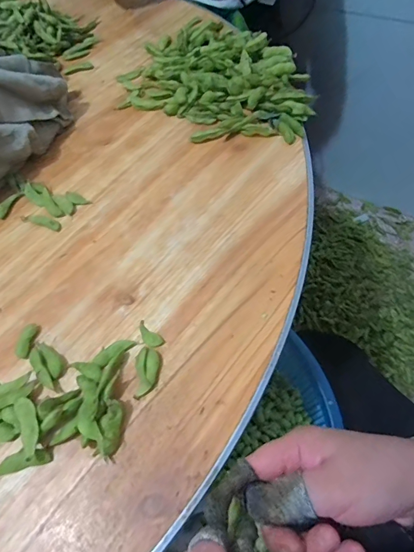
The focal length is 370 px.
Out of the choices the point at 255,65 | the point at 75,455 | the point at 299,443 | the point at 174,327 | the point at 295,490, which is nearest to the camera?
the point at 295,490

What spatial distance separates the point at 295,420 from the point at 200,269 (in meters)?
0.24

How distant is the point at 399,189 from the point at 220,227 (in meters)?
1.27

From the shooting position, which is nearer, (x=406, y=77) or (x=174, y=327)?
(x=174, y=327)

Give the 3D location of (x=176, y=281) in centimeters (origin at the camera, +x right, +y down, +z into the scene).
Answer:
(-3.1, 0.5, 37.0)

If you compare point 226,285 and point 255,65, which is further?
point 255,65

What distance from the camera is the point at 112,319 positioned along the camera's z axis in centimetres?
35.5

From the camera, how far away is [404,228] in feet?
4.29

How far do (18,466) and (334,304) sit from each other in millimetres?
910

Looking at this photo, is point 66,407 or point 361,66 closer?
point 66,407

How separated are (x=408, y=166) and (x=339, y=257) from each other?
484 millimetres

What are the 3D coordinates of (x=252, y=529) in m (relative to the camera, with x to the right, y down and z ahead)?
(0.031, 0.170, 0.248)

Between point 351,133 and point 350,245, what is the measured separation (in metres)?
0.42

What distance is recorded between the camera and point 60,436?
298 millimetres

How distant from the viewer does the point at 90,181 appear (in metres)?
0.45

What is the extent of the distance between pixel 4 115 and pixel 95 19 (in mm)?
359

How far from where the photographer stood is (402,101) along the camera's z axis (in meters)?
1.09

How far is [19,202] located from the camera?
439 millimetres

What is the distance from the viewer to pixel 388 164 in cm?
134.9

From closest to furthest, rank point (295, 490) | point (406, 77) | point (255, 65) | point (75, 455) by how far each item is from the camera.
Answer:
point (295, 490), point (75, 455), point (255, 65), point (406, 77)

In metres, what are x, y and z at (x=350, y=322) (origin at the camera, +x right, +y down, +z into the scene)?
(0.402, 0.132, 1.036)

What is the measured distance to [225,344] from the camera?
0.33m

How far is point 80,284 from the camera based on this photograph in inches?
14.75
